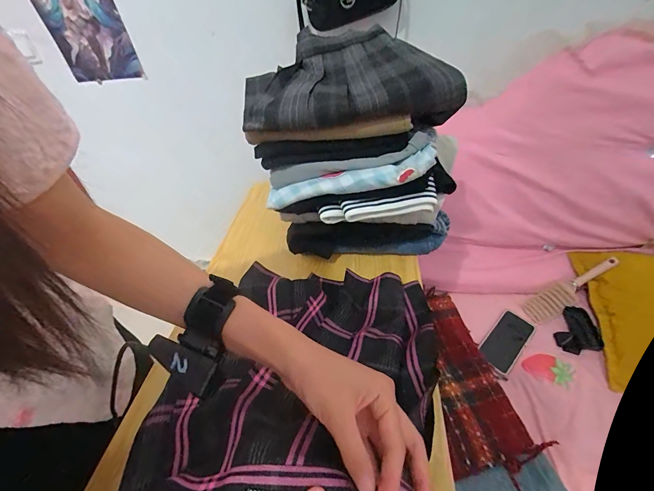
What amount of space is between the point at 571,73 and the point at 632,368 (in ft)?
2.037

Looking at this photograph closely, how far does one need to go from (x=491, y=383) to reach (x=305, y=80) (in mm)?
658

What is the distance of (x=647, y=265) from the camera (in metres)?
0.719

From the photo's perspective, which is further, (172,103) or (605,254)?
(172,103)

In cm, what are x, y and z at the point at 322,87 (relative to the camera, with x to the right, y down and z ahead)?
(-0.6, -22.3, 46.0)

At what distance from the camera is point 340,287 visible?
21.31 inches

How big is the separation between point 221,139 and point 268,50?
0.364 m

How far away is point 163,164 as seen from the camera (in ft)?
4.155

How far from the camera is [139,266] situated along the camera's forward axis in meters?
0.313

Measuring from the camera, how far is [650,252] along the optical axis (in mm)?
774

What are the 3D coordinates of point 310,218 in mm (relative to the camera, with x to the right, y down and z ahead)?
(-27, -45, 541)

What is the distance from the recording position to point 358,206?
483mm

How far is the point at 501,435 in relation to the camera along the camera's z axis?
0.582m

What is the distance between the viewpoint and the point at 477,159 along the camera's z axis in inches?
30.56

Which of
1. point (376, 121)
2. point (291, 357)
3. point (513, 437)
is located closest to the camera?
point (291, 357)

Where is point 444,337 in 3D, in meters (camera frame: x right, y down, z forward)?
(0.257, 0.201, 0.699)

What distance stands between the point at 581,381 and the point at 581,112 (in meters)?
0.573

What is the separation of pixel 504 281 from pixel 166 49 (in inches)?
48.79

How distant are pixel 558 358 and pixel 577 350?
0.045m

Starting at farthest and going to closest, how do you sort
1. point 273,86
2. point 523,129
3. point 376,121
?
point 523,129, point 273,86, point 376,121

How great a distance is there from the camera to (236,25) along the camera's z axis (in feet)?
3.249

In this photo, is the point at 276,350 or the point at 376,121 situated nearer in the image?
the point at 276,350

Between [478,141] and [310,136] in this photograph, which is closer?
[310,136]
